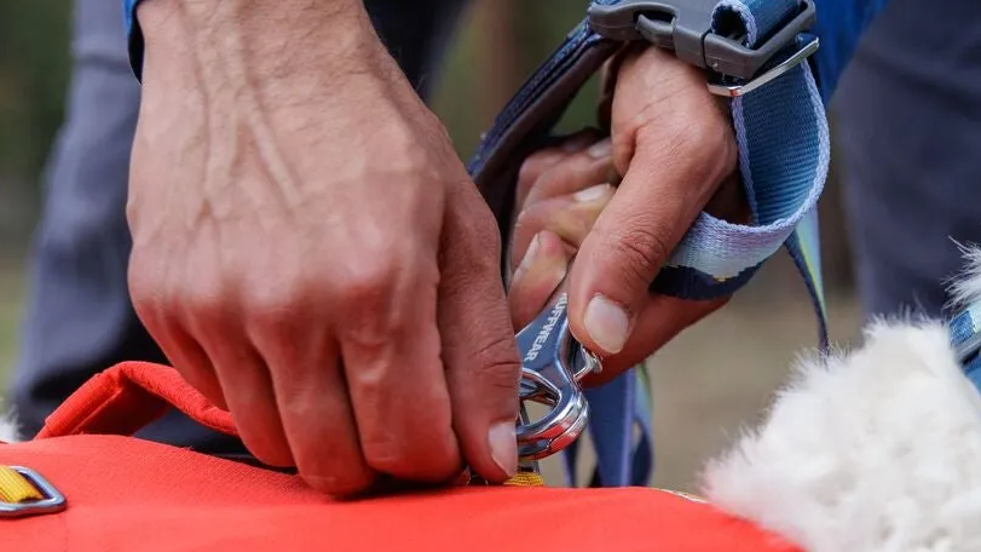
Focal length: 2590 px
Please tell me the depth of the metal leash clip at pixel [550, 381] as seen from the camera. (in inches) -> 33.7 inches
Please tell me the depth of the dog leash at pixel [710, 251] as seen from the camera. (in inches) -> 34.5 inches
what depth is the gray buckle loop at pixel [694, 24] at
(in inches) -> 34.2 inches
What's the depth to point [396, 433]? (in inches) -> 30.7 inches
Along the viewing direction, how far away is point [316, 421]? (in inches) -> 30.6 inches
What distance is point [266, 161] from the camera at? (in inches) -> 30.4 inches
